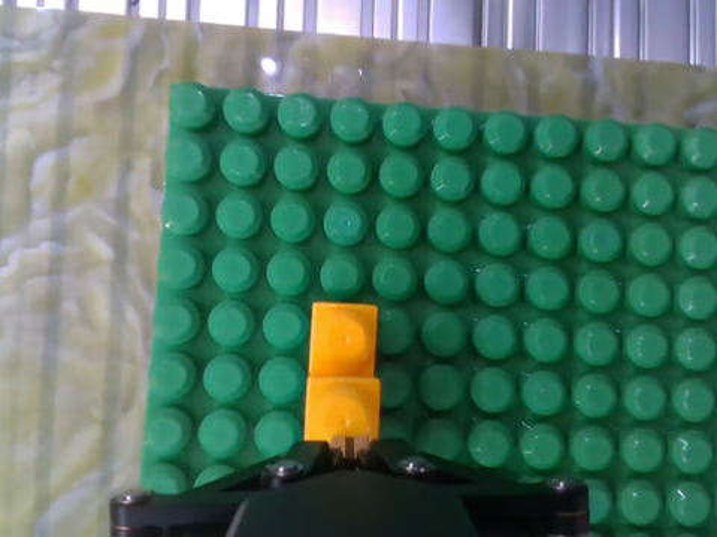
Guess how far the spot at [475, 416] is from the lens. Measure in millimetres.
412 millimetres
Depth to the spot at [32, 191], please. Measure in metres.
0.447 metres
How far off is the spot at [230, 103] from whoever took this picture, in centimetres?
40.0 centimetres
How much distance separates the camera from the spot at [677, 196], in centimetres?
43.3 centimetres
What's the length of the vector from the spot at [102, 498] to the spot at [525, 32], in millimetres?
433 millimetres
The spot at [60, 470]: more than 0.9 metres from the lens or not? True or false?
False
